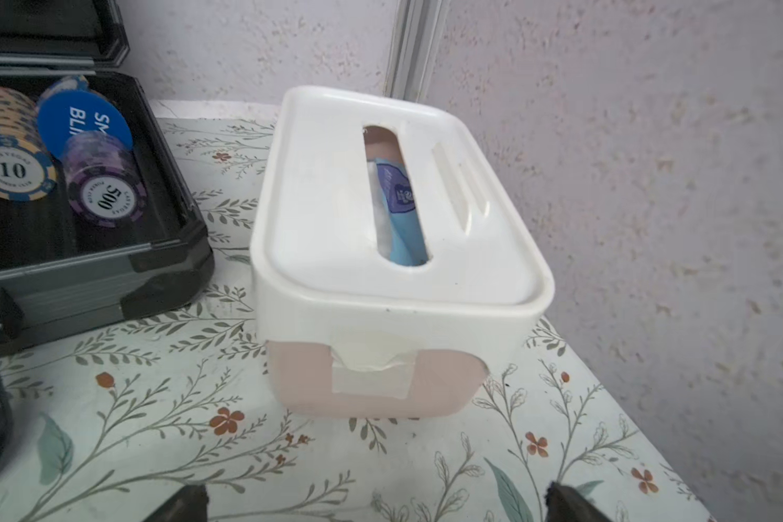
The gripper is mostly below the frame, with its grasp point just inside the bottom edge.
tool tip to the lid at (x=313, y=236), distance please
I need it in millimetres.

94

